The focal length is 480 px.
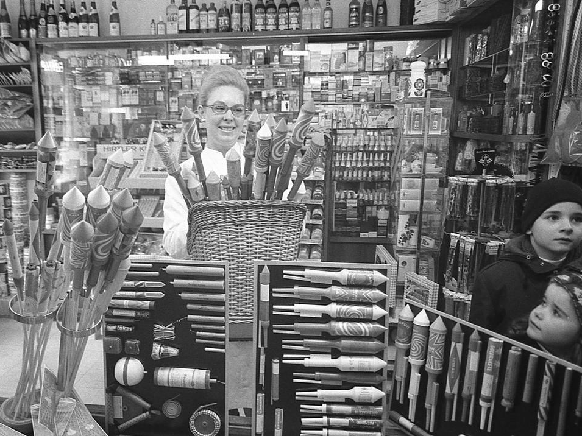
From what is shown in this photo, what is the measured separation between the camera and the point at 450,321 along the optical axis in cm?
112

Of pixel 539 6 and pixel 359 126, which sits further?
pixel 359 126

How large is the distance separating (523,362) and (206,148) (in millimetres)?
1641

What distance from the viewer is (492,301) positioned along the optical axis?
1.92m

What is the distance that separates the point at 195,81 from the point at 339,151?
1.59m

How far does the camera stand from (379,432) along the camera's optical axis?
1.15 meters

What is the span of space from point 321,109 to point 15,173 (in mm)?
3243

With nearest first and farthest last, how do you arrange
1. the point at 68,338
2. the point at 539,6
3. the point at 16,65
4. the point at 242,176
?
the point at 68,338, the point at 242,176, the point at 539,6, the point at 16,65

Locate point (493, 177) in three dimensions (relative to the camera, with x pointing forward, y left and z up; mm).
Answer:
(3588, -1419, 289)

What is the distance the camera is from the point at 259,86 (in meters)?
4.67

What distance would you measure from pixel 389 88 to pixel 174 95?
2117mm

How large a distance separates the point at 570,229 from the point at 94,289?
5.18 feet

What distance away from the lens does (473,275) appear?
12.0ft

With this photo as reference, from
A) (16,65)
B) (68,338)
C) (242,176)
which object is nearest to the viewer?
(68,338)

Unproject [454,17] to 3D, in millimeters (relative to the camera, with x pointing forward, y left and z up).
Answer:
(4252, -1370, 1709)

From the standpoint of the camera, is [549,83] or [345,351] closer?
[345,351]

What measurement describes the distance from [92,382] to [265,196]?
216 centimetres

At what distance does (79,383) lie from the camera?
106 inches

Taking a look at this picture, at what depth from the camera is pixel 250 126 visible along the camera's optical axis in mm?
1536

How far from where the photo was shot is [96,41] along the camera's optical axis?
449cm

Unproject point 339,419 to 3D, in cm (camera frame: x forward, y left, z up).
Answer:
(114, -11, -47)

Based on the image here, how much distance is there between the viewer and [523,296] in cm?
187

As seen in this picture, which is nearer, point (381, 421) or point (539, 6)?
point (381, 421)
